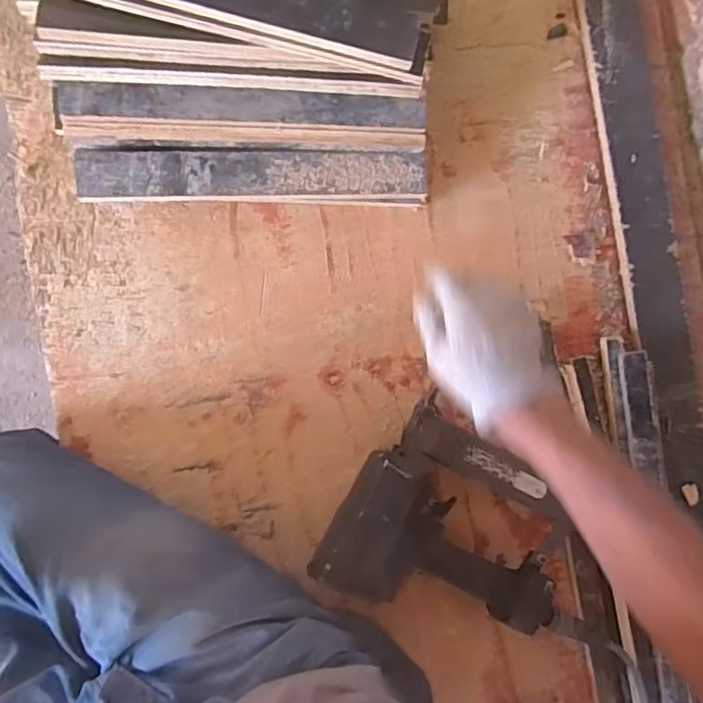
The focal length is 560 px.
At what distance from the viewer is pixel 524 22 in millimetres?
700

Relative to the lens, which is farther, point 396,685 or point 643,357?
point 643,357

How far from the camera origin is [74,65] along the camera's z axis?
553 millimetres

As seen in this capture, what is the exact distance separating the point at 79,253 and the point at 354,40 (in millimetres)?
361

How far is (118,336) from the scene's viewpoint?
62.0 cm

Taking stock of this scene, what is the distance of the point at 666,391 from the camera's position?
0.717 metres

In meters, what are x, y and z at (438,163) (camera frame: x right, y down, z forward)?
(0.103, -0.222, 0.678)

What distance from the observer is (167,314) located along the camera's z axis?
62.6 centimetres

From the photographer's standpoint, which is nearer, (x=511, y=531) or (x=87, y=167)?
(x=87, y=167)

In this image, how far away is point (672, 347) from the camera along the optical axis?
70.8 centimetres

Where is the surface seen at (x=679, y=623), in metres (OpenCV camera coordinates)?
(0.224, 0.186, 0.379)

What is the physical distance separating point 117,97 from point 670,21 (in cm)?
66.0

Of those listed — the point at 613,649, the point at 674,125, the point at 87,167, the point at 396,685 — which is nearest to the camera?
the point at 396,685

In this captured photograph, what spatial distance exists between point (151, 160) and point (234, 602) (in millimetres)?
454

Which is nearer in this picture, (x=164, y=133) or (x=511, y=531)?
(x=164, y=133)

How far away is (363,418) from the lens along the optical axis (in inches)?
25.63

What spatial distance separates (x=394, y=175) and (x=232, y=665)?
524 mm

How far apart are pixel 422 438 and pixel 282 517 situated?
18.5cm

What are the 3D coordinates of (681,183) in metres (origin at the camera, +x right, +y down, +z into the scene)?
(0.411, -0.208, 0.717)

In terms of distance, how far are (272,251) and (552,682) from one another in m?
0.614

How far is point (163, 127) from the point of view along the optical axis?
58.5cm

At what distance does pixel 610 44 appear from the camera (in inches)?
27.23

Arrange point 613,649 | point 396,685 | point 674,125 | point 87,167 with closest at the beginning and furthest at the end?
1. point 396,685
2. point 87,167
3. point 613,649
4. point 674,125
